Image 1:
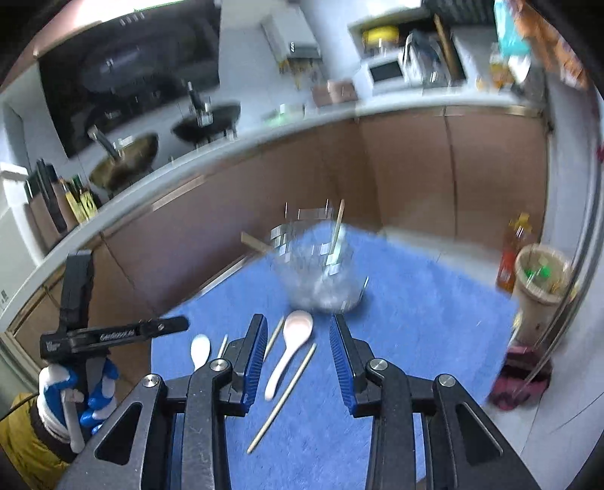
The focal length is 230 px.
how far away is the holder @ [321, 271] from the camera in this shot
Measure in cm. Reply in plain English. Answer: Along the camera's viewing axis, the holder @ [321, 271] is 34.9 centimetres out.
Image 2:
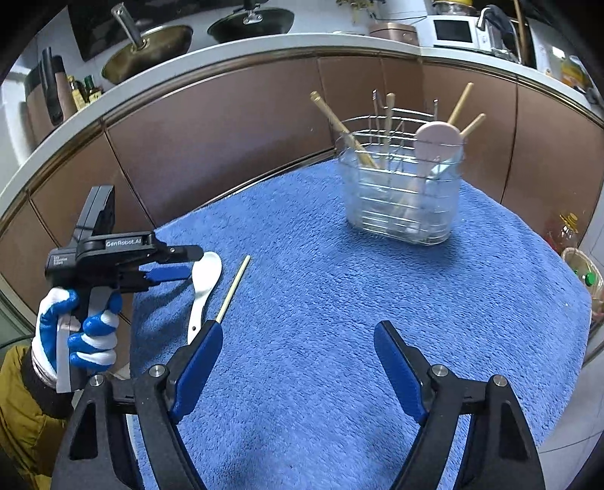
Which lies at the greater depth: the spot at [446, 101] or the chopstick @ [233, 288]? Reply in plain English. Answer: For the spot at [446, 101] versus the chopstick @ [233, 288], the deeper object is the spot at [446, 101].
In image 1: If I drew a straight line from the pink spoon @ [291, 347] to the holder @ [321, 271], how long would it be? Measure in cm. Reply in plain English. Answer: The distance of the pink spoon @ [291, 347] from the holder @ [321, 271] is about 12.9 centimetres.
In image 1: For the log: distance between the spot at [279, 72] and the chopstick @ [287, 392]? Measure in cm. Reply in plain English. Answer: A string stretched from the spot at [279, 72] to the chopstick @ [287, 392] would measure 173.8 centimetres.
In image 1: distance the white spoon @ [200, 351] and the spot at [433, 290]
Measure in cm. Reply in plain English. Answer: The white spoon @ [200, 351] and the spot at [433, 290] sit about 44.2 centimetres from each other.
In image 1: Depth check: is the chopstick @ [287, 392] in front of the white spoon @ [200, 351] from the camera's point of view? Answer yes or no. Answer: Yes
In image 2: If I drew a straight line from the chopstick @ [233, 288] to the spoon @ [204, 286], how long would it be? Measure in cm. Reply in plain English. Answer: Between the chopstick @ [233, 288] and the spoon @ [204, 286], the distance is 4.0 centimetres.
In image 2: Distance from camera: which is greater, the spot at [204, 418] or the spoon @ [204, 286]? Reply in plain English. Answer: Of the spot at [204, 418] and the spoon @ [204, 286], the camera is farther from the spoon @ [204, 286].
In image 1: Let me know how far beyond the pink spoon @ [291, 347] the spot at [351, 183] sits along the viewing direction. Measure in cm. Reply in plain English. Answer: The front-to-back separation from the pink spoon @ [291, 347] back to the spot at [351, 183] is 68.3 centimetres.
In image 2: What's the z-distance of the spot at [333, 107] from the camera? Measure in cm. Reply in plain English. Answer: The camera sees the spot at [333, 107] at a depth of 58.2 centimetres.
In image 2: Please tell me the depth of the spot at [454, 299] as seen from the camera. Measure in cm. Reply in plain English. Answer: Measured from the camera, the spot at [454, 299] is 20.0 centimetres away.
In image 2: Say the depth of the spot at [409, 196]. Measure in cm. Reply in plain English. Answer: Along the camera's viewing axis, the spot at [409, 196] is 22.0 centimetres out.
